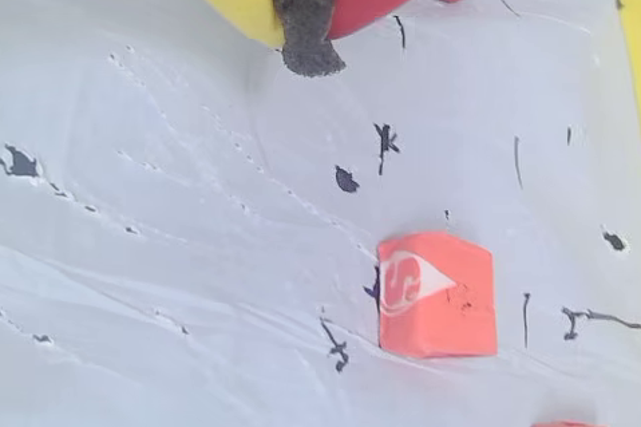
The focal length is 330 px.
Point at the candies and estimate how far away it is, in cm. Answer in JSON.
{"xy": [435, 293], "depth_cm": 26.6}
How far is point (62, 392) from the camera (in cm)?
20.5
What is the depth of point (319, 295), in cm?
27.4
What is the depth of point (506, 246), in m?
0.354
